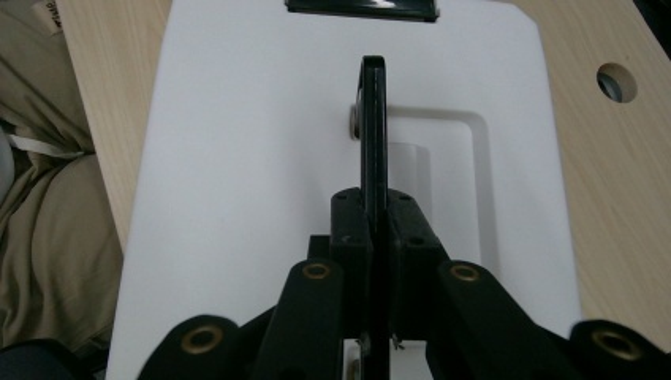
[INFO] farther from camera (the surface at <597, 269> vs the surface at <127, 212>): The surface at <597, 269>.
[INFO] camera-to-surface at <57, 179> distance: 375 millimetres.
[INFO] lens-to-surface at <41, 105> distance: 388 millimetres.
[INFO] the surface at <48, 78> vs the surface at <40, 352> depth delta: 122 millimetres.
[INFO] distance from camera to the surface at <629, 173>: 351 millimetres.
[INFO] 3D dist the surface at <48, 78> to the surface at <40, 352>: 297 millimetres.
